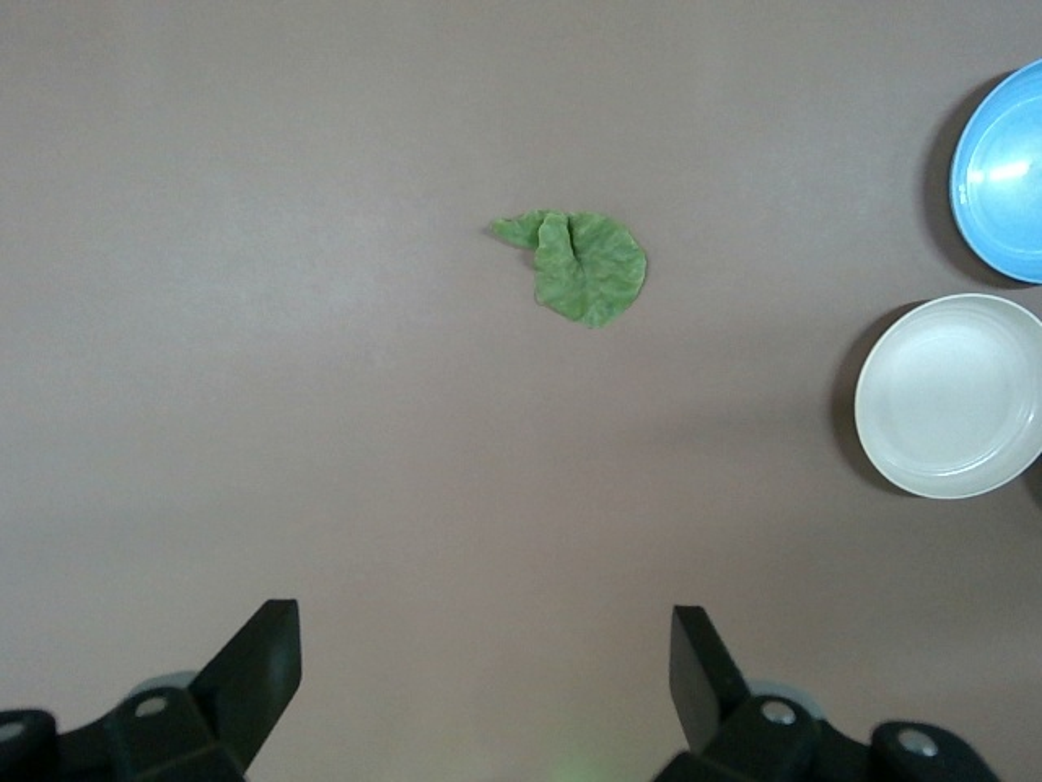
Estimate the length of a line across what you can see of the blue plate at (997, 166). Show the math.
Real span ≈ 15.8 cm
Edge pixels: (996, 87), (996, 269)
Apparent span = 269 - 87 = 182 px
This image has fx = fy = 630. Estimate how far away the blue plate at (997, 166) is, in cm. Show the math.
Distance from the camera = focal length · real span / apparent span = 630 · 15.8 / 182 = 54.7 cm
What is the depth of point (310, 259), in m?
0.603
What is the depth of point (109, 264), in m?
0.605
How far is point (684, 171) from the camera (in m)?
0.586
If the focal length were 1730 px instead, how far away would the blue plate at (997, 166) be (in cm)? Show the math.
Distance from the camera = focal length · real span / apparent span = 1730 · 15.8 / 182 = 150.2 cm
